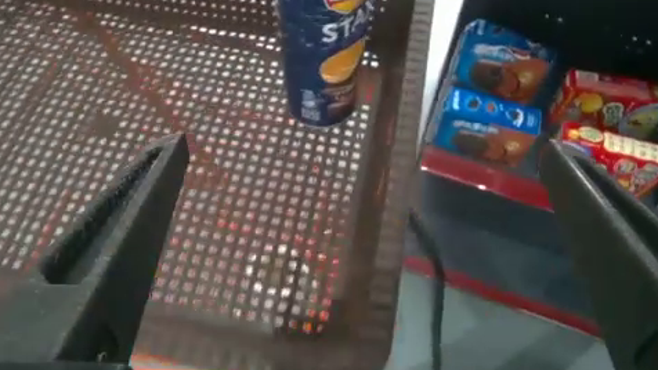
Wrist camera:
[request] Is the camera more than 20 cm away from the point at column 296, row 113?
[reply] yes
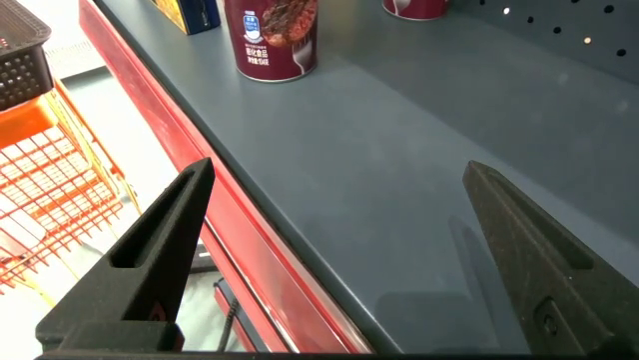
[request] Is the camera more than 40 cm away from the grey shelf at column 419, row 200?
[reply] no
